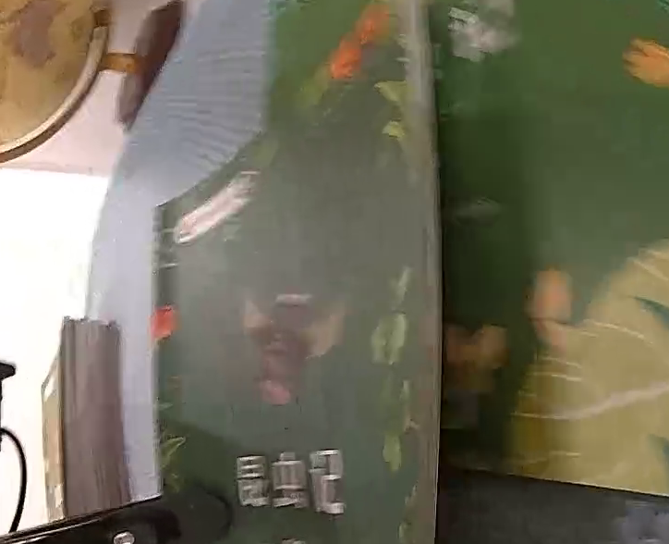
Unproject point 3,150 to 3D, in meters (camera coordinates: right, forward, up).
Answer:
(-0.297, 0.454, 0.131)

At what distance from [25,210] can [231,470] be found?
1.96 meters

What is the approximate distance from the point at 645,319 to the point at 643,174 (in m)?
0.03

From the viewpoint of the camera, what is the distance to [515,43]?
0.12 m

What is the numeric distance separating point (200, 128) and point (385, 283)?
0.707 ft

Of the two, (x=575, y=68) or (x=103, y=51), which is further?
(x=103, y=51)

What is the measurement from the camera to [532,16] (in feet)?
0.39

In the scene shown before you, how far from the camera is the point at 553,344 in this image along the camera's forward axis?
10.1cm

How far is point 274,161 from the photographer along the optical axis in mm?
203

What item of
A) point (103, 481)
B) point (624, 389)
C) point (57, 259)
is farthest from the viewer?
point (57, 259)

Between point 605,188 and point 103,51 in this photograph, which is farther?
point 103,51

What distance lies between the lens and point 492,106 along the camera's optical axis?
12.3cm

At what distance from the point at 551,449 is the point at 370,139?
96mm

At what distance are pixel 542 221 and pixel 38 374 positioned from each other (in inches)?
69.88

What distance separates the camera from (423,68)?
0.14m

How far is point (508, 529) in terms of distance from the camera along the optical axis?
10.3 centimetres

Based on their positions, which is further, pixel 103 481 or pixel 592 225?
pixel 103 481

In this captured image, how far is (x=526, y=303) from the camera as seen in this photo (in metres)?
0.11

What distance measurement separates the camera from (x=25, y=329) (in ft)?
5.34

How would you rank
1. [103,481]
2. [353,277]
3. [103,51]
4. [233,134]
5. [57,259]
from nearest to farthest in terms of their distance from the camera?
[353,277]
[233,134]
[103,481]
[103,51]
[57,259]

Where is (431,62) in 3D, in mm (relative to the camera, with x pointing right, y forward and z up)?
(24, 142, 56)

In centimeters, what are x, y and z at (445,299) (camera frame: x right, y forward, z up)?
(2.4, 12.5, -0.6)

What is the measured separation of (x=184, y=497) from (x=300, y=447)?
0.205 ft
